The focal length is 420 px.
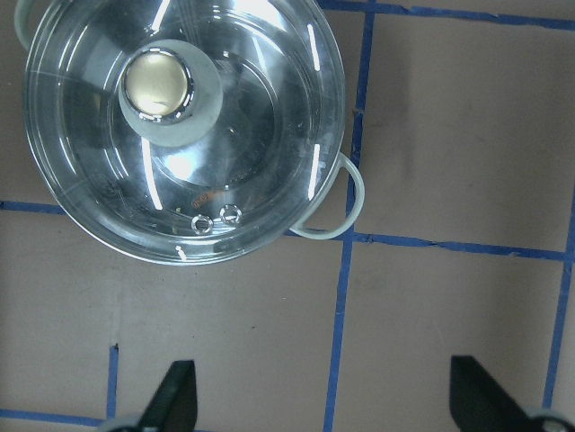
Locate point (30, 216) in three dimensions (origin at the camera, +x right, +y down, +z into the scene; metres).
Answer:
(-0.286, 0.003, 0.452)

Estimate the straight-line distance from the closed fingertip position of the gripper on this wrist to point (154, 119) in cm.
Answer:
17.5

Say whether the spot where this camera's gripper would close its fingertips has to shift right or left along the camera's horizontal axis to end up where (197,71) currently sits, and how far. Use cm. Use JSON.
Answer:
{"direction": "left", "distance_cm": 7.2}

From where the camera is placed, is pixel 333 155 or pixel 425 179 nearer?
pixel 333 155

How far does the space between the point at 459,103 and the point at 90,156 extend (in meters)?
0.359

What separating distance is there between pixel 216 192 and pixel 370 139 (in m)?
0.170

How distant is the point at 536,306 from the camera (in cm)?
44.6

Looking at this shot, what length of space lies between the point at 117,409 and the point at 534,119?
1.810 feet

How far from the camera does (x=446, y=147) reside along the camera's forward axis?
43.6 cm

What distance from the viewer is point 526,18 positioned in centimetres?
42.4

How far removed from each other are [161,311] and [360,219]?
24.0 cm

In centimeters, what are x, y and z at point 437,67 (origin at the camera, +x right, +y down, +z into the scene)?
(14.9, -15.0, 43.0)

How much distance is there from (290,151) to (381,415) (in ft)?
1.005

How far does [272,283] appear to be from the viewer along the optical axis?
45.1 cm

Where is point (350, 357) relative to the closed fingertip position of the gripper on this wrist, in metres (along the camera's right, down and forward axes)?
(0.053, 0.098, 0.295)

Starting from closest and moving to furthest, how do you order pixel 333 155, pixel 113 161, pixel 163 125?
pixel 163 125 < pixel 333 155 < pixel 113 161

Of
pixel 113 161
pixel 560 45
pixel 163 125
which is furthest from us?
pixel 560 45

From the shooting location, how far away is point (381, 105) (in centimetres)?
43.4

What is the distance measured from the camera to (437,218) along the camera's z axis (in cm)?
44.2

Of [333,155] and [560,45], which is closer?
[333,155]

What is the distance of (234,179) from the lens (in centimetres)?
39.4

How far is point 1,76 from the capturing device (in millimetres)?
441

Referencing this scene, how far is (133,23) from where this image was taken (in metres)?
0.343

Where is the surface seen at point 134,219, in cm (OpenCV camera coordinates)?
(-13.0, 0.5, 33.9)

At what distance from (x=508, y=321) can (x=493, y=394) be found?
14.96 inches

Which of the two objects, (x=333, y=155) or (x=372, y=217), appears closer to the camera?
(x=333, y=155)

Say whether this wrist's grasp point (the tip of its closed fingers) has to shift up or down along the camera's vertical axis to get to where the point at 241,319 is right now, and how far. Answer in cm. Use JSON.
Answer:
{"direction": "down", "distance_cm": 5.7}
